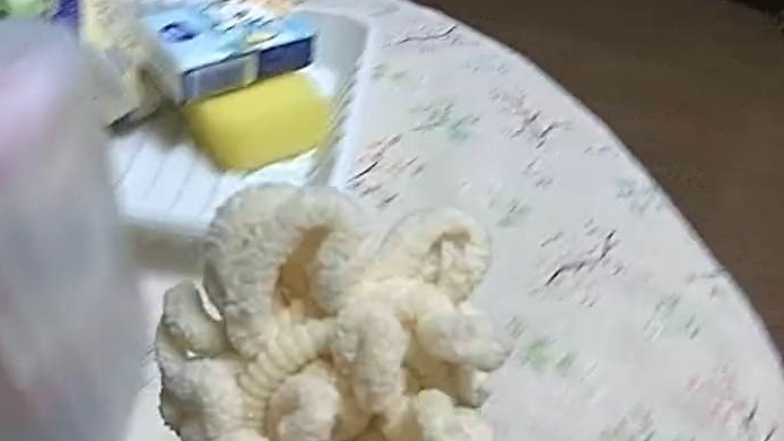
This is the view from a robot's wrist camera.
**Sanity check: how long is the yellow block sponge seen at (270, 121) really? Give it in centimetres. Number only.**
6.6

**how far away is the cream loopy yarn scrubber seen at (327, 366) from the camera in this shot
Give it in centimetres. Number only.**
9.7

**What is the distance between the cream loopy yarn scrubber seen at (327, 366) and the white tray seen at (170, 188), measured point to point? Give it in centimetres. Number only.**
23.8

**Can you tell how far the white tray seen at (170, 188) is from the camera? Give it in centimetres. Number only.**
31.7

